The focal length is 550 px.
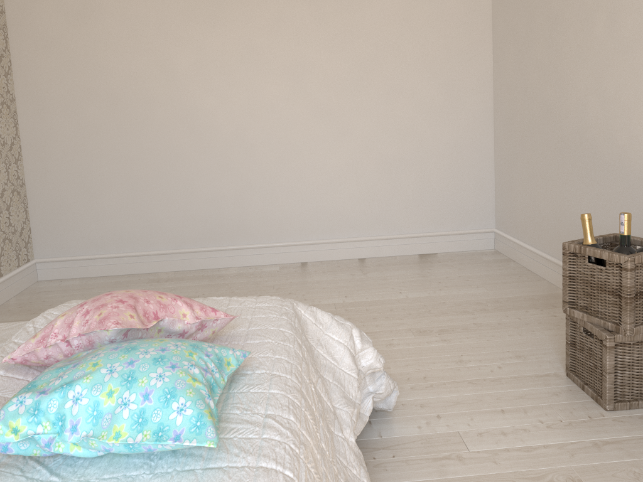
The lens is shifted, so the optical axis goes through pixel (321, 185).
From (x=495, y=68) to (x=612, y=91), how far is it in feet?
4.68

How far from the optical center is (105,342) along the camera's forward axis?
1.08 meters

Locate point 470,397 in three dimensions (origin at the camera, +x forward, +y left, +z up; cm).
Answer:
(201, -54, -77)

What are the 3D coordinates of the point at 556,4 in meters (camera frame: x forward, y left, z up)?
(3.03, -1.29, 0.99)

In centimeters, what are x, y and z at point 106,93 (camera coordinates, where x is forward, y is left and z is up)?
(382, 148, 63)

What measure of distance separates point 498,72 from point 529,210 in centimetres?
102

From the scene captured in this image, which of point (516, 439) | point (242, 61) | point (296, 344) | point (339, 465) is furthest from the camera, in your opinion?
point (242, 61)

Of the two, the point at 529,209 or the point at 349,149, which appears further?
the point at 349,149

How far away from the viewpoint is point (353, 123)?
3963 mm

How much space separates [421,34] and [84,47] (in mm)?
2328

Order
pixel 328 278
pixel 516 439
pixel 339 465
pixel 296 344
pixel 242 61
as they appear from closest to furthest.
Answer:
pixel 339 465 < pixel 296 344 < pixel 516 439 < pixel 328 278 < pixel 242 61

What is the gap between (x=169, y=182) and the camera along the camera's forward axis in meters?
3.92

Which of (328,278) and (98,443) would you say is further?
(328,278)

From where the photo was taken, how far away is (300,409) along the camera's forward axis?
3.57ft

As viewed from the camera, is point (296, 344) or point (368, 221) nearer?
point (296, 344)

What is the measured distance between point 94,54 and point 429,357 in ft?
9.69

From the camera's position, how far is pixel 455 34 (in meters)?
3.94

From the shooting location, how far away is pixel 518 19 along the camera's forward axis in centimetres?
353

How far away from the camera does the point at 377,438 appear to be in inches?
70.3

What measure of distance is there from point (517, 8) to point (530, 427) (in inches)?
104

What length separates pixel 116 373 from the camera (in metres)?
0.92

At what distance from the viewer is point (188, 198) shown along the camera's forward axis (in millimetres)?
3942

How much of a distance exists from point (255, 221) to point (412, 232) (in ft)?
3.80
